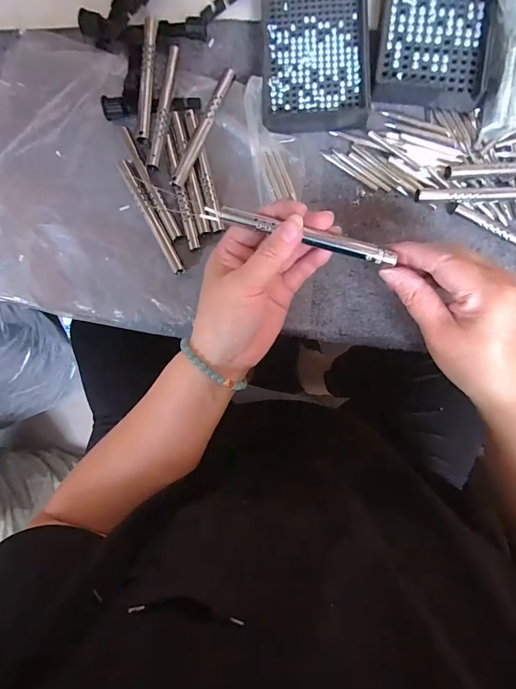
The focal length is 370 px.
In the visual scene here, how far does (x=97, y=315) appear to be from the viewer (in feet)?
1.076

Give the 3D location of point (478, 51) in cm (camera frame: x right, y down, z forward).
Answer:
(18.3, -24.3, 30.4)

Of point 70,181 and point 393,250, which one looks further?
point 70,181

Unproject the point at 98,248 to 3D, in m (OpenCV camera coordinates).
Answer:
(-0.142, -0.086, 0.328)

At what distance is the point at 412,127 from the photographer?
32.0cm

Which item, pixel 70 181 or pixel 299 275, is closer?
pixel 299 275

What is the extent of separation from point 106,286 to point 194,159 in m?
0.134

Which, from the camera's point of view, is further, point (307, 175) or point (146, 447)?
point (307, 175)

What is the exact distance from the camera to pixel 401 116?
12.67 inches

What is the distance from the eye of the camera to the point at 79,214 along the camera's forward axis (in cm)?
33.1

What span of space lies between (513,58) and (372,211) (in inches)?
6.04

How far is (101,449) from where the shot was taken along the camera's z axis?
0.939ft

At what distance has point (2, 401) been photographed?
2.400ft

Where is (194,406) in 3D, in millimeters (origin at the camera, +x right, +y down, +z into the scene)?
(-47, 46, 270)

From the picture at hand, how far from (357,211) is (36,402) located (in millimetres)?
799

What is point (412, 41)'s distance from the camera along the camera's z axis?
30.9 centimetres

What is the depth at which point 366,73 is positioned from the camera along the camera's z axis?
302 mm

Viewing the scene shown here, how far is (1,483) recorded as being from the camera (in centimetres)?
69.5

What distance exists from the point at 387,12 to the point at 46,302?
38.4 cm

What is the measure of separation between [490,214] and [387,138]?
0.363 ft

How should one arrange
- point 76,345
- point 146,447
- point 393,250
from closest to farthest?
point 393,250
point 146,447
point 76,345

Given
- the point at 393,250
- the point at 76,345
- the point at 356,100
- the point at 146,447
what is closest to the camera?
the point at 393,250

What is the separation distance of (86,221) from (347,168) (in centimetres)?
23.8
